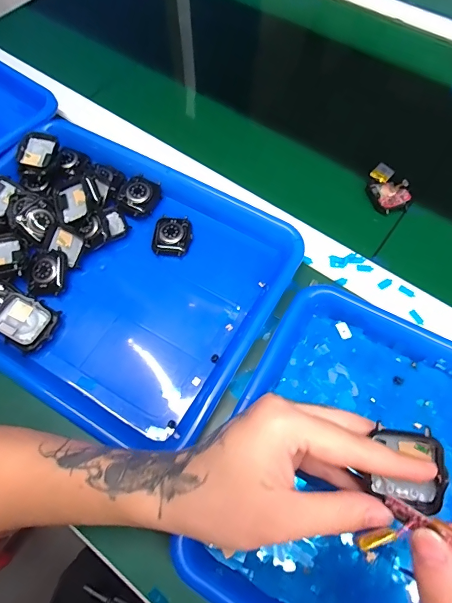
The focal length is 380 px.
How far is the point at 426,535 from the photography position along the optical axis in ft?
0.588

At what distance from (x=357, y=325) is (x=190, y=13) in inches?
31.36

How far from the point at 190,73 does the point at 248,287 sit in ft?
2.422

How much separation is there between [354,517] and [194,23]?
95.2cm

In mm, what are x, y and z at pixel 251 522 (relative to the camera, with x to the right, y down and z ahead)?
(13, 110, 188)

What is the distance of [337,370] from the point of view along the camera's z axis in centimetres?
32.8

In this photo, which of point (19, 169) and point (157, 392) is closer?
point (157, 392)

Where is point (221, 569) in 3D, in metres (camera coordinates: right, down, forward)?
(-0.003, 0.191, 0.269)

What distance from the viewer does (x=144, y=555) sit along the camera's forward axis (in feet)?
0.902

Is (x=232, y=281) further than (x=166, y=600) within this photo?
Yes

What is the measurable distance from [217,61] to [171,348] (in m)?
0.826

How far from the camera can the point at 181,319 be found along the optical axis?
0.351m

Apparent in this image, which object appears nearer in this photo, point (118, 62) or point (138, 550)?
point (138, 550)

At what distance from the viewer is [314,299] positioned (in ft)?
1.090

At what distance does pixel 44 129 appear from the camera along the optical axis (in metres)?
0.418

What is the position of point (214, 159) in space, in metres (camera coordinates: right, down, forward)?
(-0.032, -0.397, 1.058)

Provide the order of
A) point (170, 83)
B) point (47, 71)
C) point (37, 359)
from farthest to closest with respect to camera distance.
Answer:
point (170, 83) > point (47, 71) > point (37, 359)

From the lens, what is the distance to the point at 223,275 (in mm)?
374

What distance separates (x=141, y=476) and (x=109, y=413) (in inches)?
4.63

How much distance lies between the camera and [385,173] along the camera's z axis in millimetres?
412

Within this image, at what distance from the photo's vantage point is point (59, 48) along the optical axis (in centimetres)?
67.7

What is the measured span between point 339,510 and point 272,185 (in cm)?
103.3

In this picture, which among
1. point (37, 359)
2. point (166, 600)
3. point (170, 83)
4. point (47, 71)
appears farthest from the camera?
point (170, 83)
